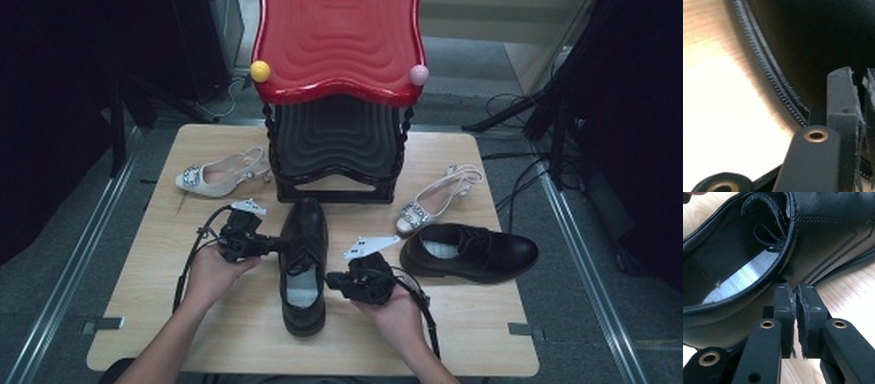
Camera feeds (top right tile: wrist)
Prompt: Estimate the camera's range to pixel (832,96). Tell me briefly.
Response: 8.3 cm, roughly.

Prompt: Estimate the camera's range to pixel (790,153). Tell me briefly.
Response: 6.7 cm, roughly.

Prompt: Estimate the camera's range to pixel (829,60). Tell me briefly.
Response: 9.9 cm, roughly.

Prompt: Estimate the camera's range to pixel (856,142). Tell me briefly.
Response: 7.7 cm, roughly.

